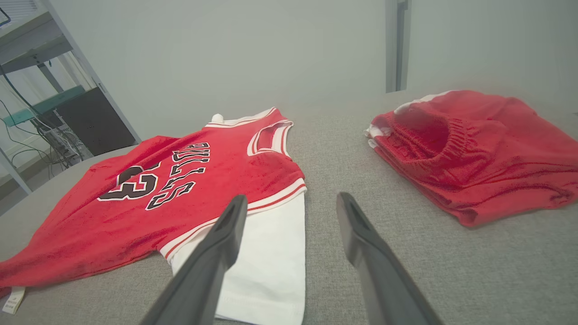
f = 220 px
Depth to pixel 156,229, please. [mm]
about 237 mm

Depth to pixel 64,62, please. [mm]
about 1082 mm

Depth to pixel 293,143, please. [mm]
about 326 mm

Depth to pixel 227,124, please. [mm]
about 454 mm

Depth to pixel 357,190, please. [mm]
about 226 mm

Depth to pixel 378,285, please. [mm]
about 64 mm

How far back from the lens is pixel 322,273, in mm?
about 173 mm

